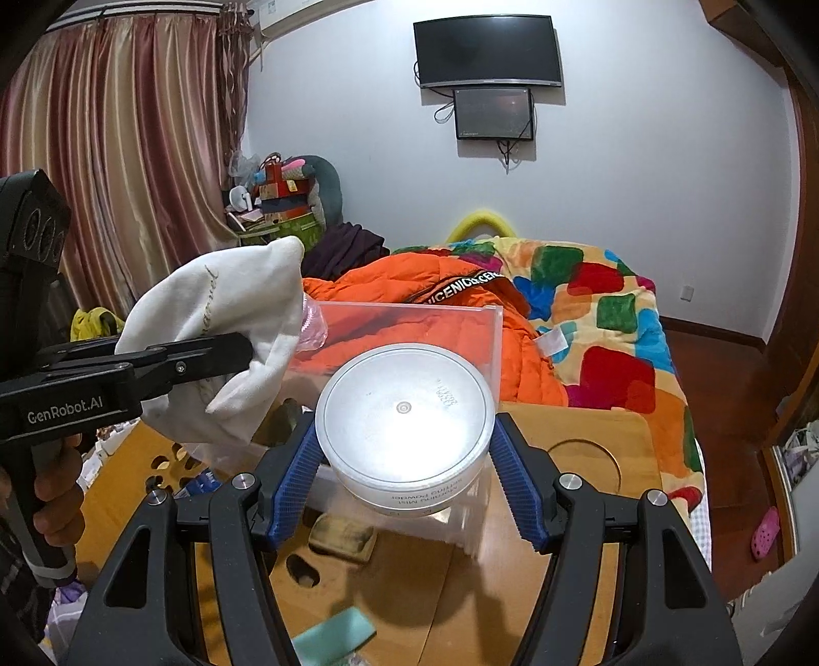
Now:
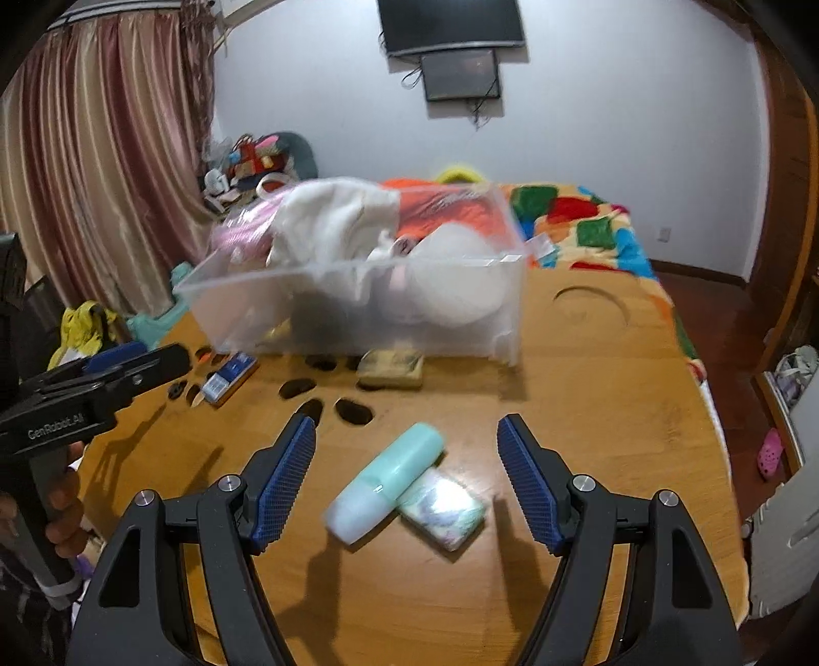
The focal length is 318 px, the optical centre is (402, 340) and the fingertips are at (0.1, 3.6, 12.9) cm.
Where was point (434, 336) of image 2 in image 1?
[391, 517]
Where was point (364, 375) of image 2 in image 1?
[314, 542]
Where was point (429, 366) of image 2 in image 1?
[381, 542]
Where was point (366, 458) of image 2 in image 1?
[307, 621]
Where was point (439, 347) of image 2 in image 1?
[396, 525]
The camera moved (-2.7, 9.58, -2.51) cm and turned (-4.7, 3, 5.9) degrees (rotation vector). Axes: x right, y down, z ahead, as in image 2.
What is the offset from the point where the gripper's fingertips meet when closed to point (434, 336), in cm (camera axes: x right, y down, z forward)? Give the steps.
Match in image 1: (391, 517)
Lens distortion: too large to triangulate
Estimated depth ≈ 19.6 cm
Right of the camera = (x - centre x) * depth / focal length = (434 - 402) * 19.6 / 318 = 2.0 cm
Down from the camera = (y - centre y) * depth / focal length = (336 - 340) * 19.6 / 318 = -0.2 cm
From the fingertips = (right, down, depth) - fingertips = (2.0, -0.2, 19.6) - (0.1, 3.6, 12.9) = (1.9, -3.8, 6.7) cm
Between the fingers? no
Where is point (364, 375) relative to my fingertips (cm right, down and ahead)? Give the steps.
Match in image 1: (314, 542)
Lens distortion: too large to triangulate
Estimated depth ≈ 19.5 cm
Right of the camera = (x - centre x) * depth / focal length = (364 - 402) * 19.5 / 318 = -2.3 cm
Down from the camera = (y - centre y) * depth / focal length = (375 - 340) * 19.5 / 318 = 2.1 cm
From the fingertips = (right, down, depth) - fingertips = (-2.3, 2.1, 19.5) - (0.1, 3.6, 12.9) = (-2.4, -1.5, 6.6) cm
Between the fingers? no
